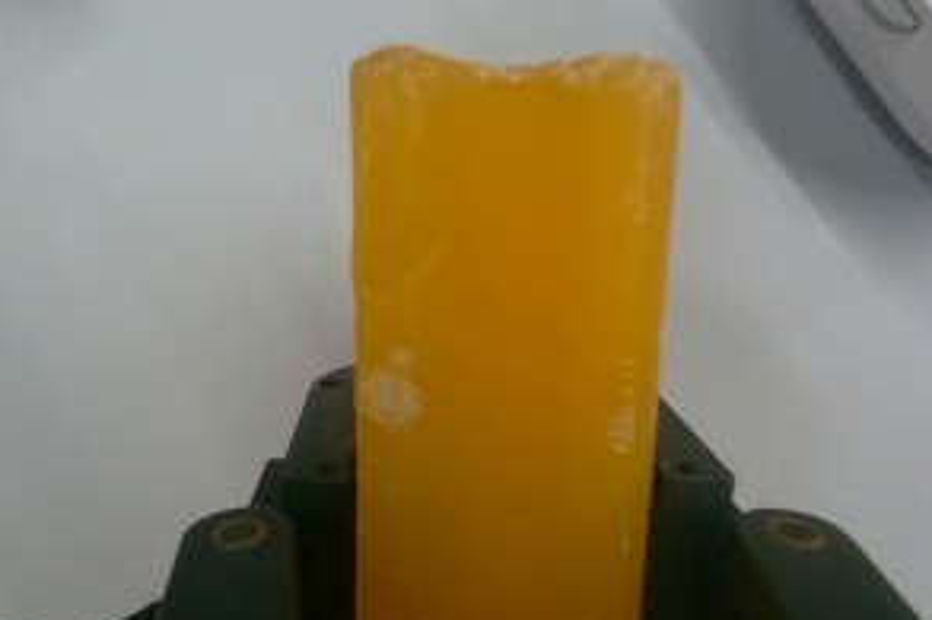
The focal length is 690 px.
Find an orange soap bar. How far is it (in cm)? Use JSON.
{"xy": [513, 157], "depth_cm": 6.6}
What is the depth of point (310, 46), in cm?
20.3
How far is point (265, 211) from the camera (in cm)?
19.3
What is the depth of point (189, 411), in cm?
18.1
